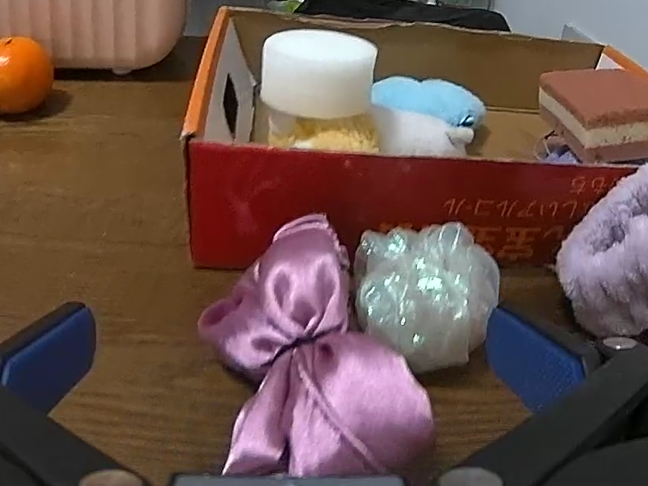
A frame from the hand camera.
<question>When shrinking the frame from the left edge only, which survives the crop longest, the blue plush toy or the white foam cylinder near <312, 72>?</question>
<answer>The blue plush toy.</answer>
<question>If this photo were mirrored by mistake, on which side of the blue plush toy would the white foam cylinder near <312, 72> appear, right or left?</question>
<answer>Right.</answer>
